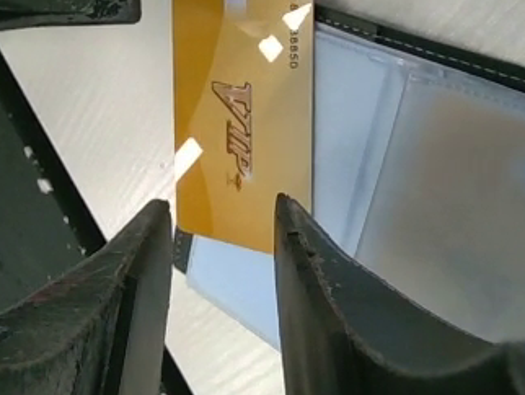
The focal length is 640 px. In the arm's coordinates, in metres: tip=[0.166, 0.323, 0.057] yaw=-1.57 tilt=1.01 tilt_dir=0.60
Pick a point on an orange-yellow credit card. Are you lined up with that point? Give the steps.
Orange-yellow credit card: pixel (240, 121)
Where the gripper would land, going straight down: (317, 188)
Error right in the picture ≈ -0.027 m
Error up in the picture ≈ 0.017 m
Picture right, in the arm's axes = (cos(yaw), sin(yaw)) = (cos(-1.57), sin(-1.57)) = (0.001, -1.000)
Picture up, in the arm's axes = (-sin(yaw), cos(yaw)) = (1.000, 0.001)
Move = error right * picture right + error up * picture up = -0.027 * (0.001, -1.000) + 0.017 * (1.000, 0.001) = (0.017, 0.027) m
Target = tip + move = (0.166, 0.323) + (0.017, 0.027) = (0.183, 0.350) m
Length of the move = sqrt(0.017^2 + 0.027^2) = 0.032 m
Lined up (within 0.02 m)? 0.032 >= 0.02, so no
